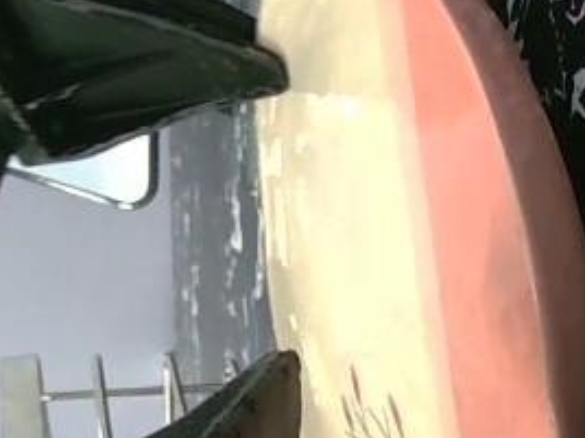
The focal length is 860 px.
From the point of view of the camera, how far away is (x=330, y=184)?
0.262 meters

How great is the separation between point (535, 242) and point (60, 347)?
2.608ft

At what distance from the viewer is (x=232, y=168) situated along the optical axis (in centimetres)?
47.6

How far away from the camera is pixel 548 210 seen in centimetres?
12.6

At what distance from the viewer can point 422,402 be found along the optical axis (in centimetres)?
21.3

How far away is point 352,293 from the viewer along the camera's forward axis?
25.6cm

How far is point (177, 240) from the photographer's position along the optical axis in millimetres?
715

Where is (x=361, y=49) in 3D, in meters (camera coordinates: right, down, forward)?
(0.018, -0.043, 0.220)

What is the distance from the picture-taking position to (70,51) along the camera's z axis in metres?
0.268

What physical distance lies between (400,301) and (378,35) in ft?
0.220

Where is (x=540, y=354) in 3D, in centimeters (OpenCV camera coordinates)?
(3.7, 2.0, 12.5)

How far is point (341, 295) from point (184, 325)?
48.6 centimetres

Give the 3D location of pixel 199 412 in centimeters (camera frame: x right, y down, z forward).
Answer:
(-1.2, 2.6, 11.6)

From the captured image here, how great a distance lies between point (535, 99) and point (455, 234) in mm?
52

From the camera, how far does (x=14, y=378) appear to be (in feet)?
1.139

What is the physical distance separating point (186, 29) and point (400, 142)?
3.51 inches

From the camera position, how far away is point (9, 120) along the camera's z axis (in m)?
0.273
